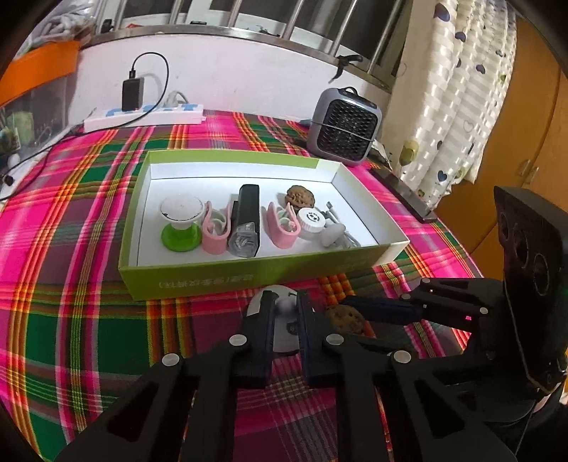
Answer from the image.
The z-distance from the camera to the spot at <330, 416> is 4.0 in.
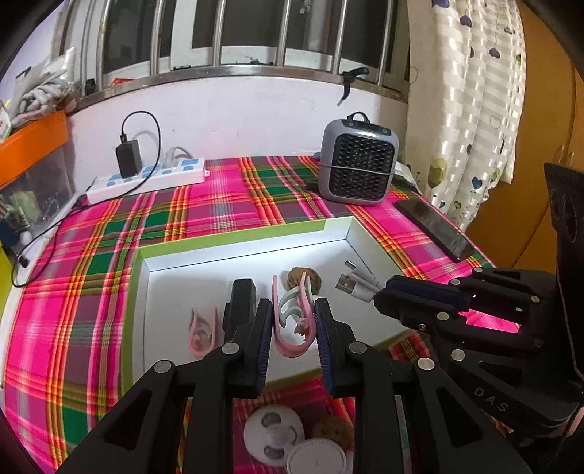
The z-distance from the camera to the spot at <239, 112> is 16.6 in.
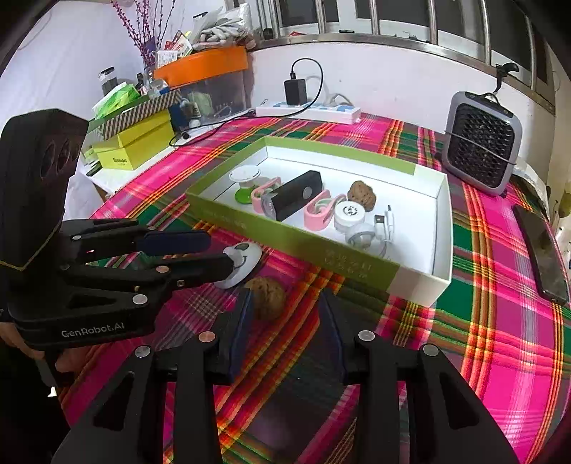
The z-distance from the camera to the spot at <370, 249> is 6.9 in.
